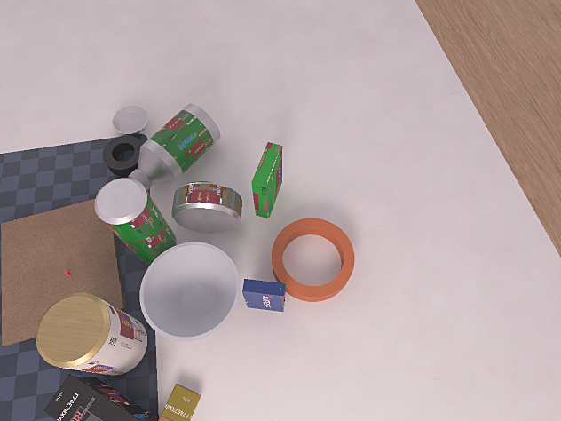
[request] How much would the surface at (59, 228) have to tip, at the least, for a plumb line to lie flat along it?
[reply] 90°
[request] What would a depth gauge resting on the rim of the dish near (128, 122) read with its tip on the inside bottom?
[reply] 0.9 cm
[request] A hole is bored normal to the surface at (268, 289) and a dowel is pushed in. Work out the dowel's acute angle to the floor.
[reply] 90°
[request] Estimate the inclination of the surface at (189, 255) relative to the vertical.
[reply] 28°
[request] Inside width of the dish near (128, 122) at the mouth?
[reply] 5.0 cm
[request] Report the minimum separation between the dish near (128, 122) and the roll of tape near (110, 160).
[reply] 0.7 cm
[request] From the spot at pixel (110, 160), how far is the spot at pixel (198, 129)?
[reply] 13.6 cm
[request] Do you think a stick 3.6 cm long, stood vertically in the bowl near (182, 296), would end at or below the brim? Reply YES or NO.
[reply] YES
